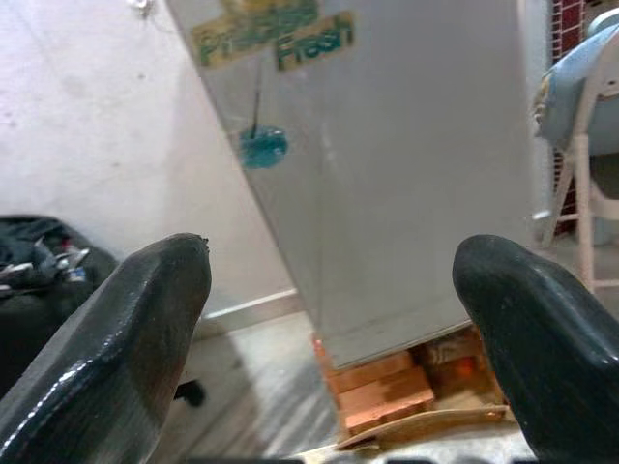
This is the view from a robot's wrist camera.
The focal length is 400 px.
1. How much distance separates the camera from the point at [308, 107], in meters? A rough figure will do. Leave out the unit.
0.54
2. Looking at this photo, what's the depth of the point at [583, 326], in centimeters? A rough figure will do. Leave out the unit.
6
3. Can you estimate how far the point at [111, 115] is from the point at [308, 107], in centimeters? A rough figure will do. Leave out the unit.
64
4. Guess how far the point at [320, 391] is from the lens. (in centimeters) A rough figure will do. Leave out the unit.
100
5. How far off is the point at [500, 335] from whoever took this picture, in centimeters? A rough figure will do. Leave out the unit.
8
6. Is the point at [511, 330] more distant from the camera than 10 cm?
No
